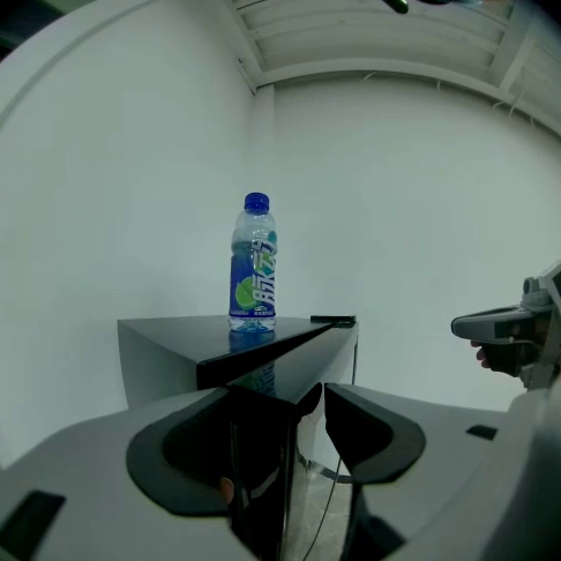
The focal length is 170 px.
Of the blue label at column 255, row 293 and the fridge at column 191, row 338, which lies nearer to the camera? The closer one is the fridge.
Width of the blue label at column 255, row 293 greater than 8 cm? Return a boolean. false
From end to end, how long is the blue label at column 255, row 293? Roughly is fine. 10 cm end to end.
What is the distance between the camera and the bottle at column 255, row 267? Roughly is fine. Depth: 23 cm.
What's the as-the-crow-flies distance from the bottle at column 255, row 267 to the fridge at column 191, row 338? Roughly is fine. It's about 12 cm.
